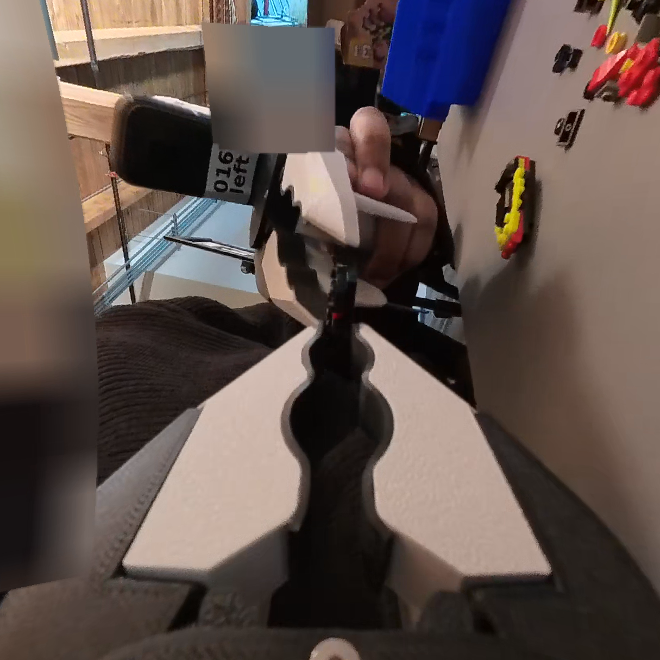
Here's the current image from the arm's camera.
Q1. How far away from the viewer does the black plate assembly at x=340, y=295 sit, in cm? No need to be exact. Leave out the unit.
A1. 14

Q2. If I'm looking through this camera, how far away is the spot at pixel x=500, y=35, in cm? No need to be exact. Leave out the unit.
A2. 45

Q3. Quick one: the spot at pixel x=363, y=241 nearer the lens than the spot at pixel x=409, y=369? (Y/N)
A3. N

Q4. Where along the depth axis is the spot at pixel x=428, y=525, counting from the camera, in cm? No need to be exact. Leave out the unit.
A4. 7

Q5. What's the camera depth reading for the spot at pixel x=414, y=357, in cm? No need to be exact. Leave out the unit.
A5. 34

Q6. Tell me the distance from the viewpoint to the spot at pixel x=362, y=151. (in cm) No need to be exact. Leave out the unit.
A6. 23

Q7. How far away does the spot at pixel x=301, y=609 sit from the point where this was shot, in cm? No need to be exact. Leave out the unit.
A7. 21

